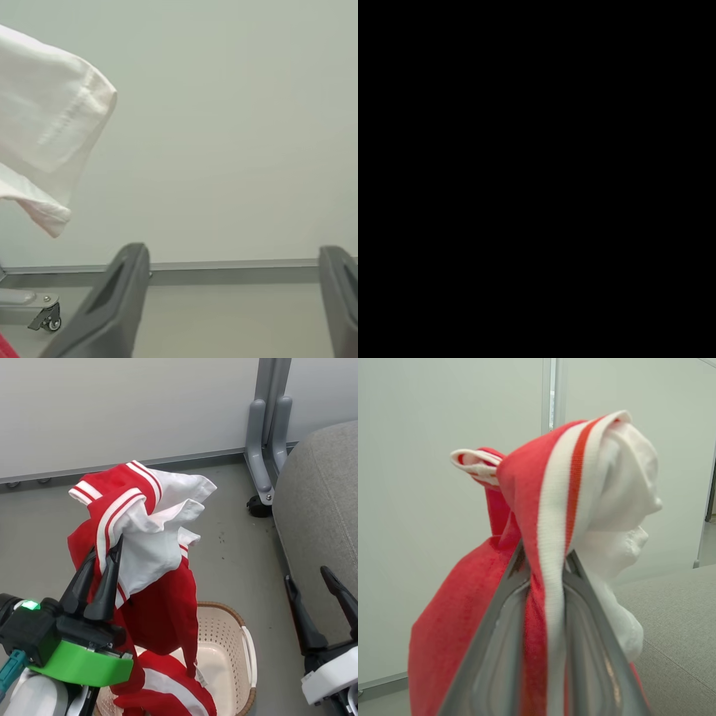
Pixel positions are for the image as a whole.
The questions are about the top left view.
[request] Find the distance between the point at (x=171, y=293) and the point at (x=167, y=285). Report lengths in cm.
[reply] 4.0 centimeters
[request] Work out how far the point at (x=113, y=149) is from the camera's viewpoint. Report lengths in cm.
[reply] 88.7 centimeters
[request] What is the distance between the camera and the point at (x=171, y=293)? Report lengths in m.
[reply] 0.987 meters
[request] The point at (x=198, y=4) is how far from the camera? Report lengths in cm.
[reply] 73.1 centimeters
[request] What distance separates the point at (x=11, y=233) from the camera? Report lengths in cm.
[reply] 106.1 centimeters
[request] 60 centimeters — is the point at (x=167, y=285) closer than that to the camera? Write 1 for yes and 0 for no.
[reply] 0
